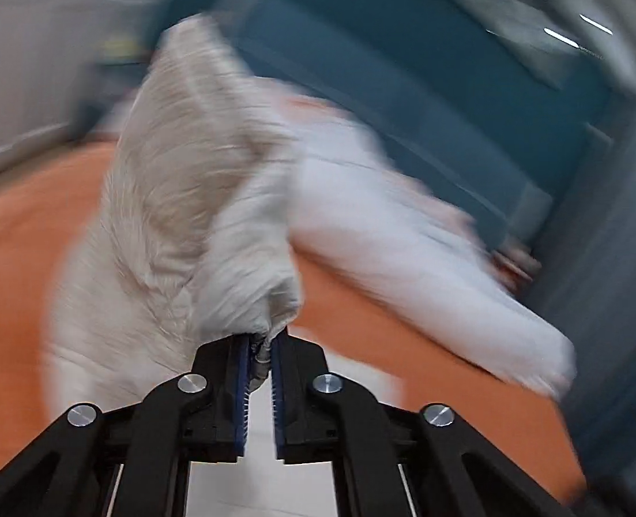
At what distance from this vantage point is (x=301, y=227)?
2.598ft

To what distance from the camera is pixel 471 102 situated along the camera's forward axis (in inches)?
63.92

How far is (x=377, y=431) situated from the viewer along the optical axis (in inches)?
2.77

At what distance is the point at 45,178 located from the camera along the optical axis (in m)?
0.434

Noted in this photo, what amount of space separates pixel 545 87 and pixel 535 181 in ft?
1.813

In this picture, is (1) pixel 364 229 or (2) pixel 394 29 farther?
(2) pixel 394 29

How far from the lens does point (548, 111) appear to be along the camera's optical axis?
1645 millimetres

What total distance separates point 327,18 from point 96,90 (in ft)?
3.809

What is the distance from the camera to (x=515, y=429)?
2.502 feet

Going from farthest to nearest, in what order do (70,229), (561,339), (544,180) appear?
(544,180) > (561,339) > (70,229)

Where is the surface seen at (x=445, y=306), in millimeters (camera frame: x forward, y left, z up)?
(869, -327, -125)

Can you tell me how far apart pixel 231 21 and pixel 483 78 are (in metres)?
1.307

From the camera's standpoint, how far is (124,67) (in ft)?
4.047

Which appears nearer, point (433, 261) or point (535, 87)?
point (433, 261)

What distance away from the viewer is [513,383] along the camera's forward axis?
96.7 centimetres

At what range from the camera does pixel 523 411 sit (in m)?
0.869

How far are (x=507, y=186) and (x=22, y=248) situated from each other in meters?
2.070

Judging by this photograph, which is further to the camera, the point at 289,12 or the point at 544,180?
the point at 544,180

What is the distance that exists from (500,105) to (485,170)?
375mm

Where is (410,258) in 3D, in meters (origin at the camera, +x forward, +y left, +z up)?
(0.846, -0.223, -0.003)

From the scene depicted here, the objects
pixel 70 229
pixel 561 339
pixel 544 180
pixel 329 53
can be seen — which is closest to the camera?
pixel 70 229

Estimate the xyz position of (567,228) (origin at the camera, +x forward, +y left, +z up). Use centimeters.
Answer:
(188.2, -161.9, 14.6)

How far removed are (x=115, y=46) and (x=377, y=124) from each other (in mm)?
1320
